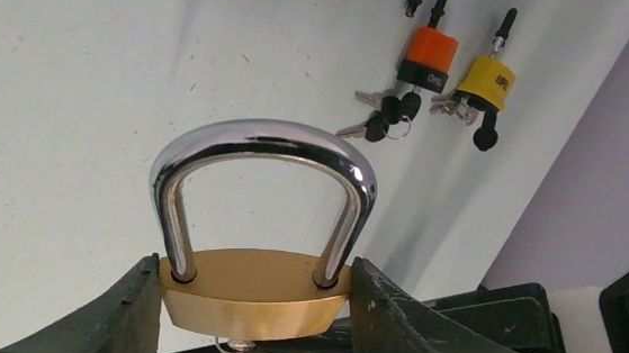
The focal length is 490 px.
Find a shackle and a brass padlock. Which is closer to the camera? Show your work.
Shackle: pixel (241, 138), depth: about 9.8 cm
Brass padlock: pixel (264, 295), depth: about 13.0 cm
Comparison: 9.8 < 13.0
Answer: shackle
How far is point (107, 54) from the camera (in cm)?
24.3
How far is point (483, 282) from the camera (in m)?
0.778
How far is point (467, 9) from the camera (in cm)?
38.7
